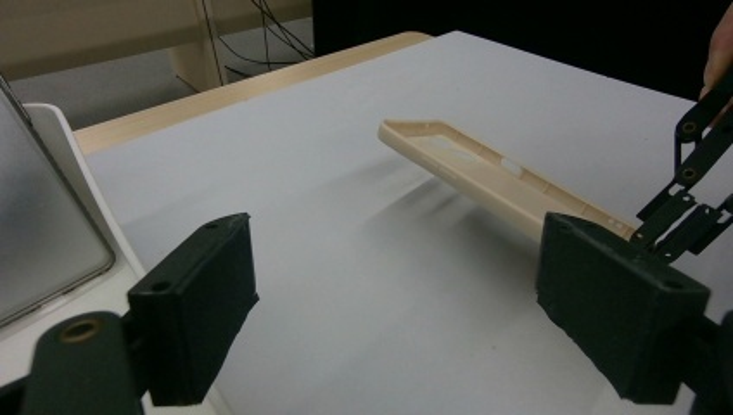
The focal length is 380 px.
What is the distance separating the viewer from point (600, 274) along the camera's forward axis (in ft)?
0.254

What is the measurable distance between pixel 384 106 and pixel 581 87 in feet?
0.857

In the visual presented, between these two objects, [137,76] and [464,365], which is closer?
[464,365]

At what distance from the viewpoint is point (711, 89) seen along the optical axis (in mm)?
173

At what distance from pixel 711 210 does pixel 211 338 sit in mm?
228

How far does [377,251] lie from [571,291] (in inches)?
7.07

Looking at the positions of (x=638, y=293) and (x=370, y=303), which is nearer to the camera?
(x=638, y=293)

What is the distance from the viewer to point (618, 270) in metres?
0.073

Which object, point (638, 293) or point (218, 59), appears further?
point (218, 59)

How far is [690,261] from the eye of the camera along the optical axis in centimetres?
26.7

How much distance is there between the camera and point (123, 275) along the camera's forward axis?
9.31 inches

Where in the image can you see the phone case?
(483, 175)

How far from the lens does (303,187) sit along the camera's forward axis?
1.025 feet

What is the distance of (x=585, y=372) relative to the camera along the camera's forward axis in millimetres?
202

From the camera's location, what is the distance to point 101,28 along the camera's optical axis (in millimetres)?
1310

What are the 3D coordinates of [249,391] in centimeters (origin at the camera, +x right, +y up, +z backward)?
(-5.8, -9.2, -18.7)

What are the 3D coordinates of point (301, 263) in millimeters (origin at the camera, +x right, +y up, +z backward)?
(-43, -37, -251)

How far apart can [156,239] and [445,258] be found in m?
0.201
